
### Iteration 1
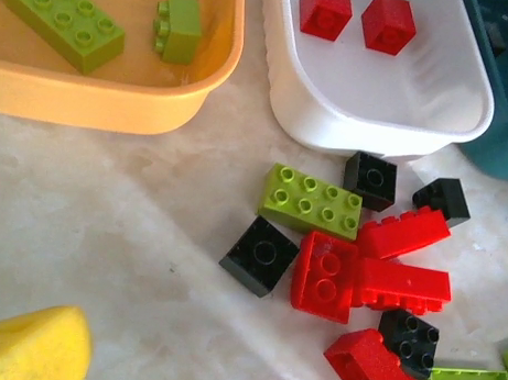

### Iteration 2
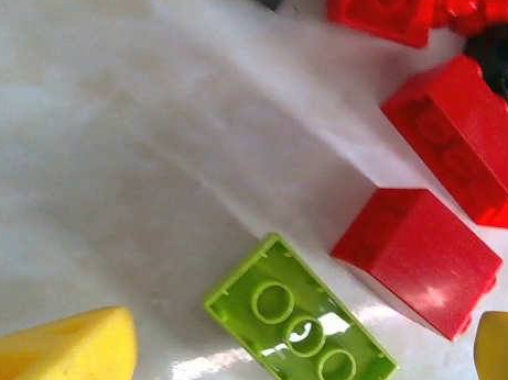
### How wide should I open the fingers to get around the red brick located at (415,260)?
3.2cm

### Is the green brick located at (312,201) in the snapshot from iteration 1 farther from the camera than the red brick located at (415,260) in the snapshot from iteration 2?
yes

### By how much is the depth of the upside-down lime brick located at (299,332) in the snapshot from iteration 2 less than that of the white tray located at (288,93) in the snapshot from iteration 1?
13.0cm

